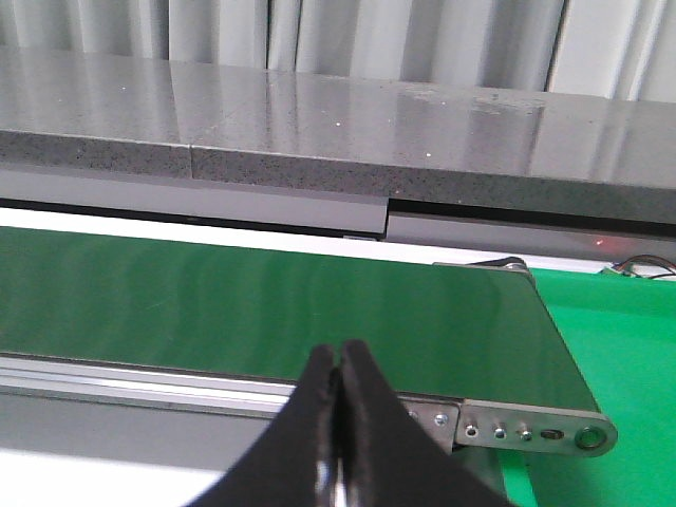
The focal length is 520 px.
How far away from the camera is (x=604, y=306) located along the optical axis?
49.1 centimetres

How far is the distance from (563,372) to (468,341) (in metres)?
0.06

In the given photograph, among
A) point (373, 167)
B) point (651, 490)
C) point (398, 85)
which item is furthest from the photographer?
point (398, 85)

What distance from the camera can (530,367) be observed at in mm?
306

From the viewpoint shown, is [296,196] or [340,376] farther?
[296,196]

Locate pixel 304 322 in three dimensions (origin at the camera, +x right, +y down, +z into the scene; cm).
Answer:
(-1.9, 5.2, 33.1)

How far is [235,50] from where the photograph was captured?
107.1cm

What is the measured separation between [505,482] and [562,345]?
0.09 m

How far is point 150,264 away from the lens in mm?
384

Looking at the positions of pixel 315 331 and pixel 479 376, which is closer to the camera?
pixel 479 376

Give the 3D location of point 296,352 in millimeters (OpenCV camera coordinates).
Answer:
(-22, 65, 305)

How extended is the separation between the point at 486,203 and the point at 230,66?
0.70 metres

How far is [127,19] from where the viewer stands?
43.55 inches

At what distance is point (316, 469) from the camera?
6.8 centimetres

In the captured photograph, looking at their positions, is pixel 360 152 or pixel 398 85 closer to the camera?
pixel 360 152

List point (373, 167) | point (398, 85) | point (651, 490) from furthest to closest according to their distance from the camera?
point (398, 85) > point (373, 167) > point (651, 490)

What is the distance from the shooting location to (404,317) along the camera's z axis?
34.3 cm

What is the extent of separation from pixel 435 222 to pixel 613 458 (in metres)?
0.32

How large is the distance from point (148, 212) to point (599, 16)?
92.0 centimetres

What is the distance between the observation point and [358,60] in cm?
110.0

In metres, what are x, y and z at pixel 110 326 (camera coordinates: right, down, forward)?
(-0.135, 0.051, 0.314)

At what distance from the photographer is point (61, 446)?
0.32 metres

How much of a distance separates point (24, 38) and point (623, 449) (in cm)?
129.6
